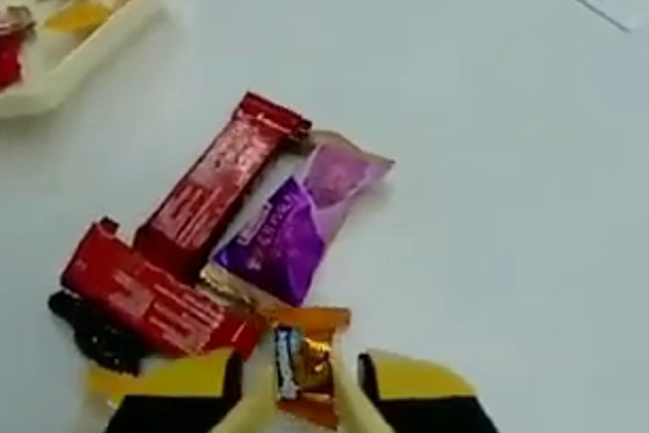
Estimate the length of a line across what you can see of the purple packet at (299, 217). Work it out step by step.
Real span: about 7.3 cm
Opposite edges: (253, 288), (348, 142)
Apparent span = sqrt((348 - 253)^2 + (288 - 142)^2) = 174 px
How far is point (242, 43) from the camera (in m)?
0.26
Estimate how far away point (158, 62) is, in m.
0.25
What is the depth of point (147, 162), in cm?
21.0
